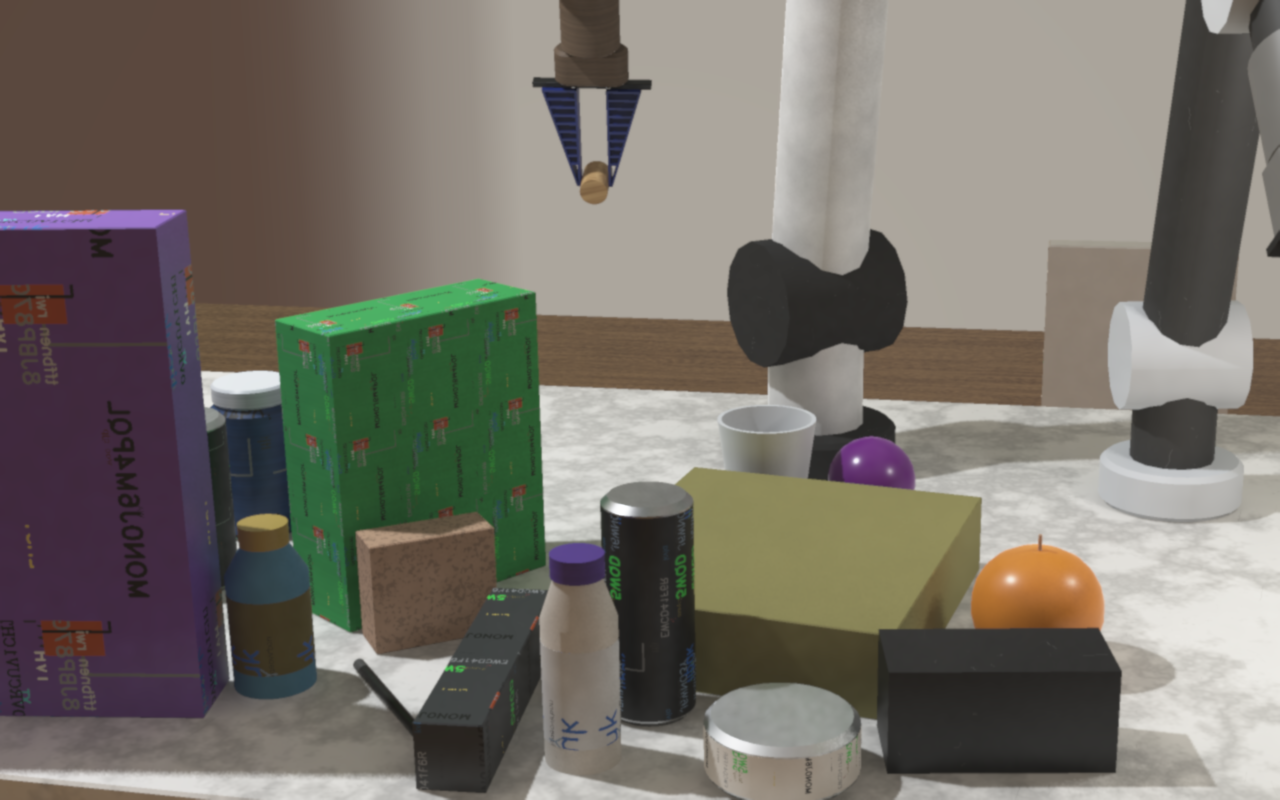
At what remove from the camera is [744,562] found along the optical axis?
1.121 m

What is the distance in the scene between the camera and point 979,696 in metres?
0.951

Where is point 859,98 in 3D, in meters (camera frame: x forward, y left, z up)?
(1.349, -0.166, 0.229)

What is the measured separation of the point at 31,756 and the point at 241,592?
0.147 metres

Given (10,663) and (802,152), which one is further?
(802,152)

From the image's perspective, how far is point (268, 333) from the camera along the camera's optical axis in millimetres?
5723

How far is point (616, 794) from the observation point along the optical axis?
950 millimetres

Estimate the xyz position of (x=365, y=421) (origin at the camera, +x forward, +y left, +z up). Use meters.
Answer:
(1.138, 0.176, -0.014)

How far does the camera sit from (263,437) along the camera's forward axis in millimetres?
1306

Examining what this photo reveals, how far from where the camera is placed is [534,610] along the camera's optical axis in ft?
3.575

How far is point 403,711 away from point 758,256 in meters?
0.530

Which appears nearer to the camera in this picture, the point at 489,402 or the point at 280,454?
the point at 489,402

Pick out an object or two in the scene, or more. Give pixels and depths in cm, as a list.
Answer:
- can (782, 743): 92.7 cm
- bottle (269, 612): 105.5 cm

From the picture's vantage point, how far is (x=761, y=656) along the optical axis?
104.4cm

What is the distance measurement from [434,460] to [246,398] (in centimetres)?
19.4

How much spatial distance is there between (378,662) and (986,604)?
14.88 inches

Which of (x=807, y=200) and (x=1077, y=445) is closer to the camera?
(x=807, y=200)

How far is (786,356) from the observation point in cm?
140.5
